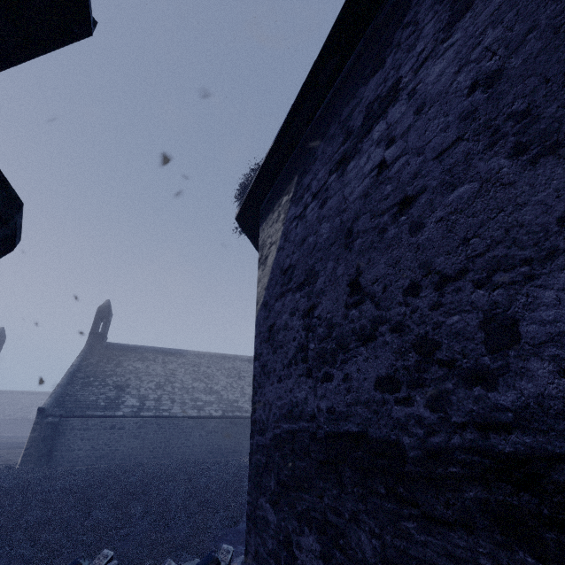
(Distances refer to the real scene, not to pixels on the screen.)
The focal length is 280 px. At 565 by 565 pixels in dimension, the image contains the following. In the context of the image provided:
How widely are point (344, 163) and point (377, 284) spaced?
1.91 metres

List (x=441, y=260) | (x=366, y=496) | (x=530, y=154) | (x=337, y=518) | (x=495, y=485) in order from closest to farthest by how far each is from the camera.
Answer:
(x=495, y=485) → (x=530, y=154) → (x=441, y=260) → (x=366, y=496) → (x=337, y=518)

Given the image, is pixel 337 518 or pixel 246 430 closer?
pixel 337 518

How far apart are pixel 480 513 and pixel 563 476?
0.54 meters

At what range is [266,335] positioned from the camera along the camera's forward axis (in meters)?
5.15

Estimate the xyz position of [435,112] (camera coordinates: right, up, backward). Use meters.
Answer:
(1.36, 1.51, -2.52)

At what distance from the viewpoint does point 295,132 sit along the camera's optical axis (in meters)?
5.11

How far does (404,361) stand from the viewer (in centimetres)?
235

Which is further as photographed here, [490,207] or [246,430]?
[246,430]

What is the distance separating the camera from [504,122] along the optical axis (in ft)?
6.46

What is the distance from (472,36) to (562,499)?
322 cm

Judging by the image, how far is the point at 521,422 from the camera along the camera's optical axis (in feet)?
5.23

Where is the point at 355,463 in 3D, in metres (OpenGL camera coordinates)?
(0.68, -1.67, -2.62)

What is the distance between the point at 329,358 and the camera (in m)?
3.24

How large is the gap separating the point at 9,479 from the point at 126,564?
1261cm

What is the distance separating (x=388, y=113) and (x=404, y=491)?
3587 mm

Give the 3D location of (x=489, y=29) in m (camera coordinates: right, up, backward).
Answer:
(1.61, 1.96, -2.20)

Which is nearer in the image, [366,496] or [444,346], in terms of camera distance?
[444,346]

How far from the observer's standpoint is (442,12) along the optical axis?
267 centimetres

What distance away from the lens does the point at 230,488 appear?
9.89 metres

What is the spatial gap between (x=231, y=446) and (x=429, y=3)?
25.0m

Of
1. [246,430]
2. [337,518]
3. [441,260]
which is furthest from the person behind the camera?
[246,430]

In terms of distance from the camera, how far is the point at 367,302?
113 inches
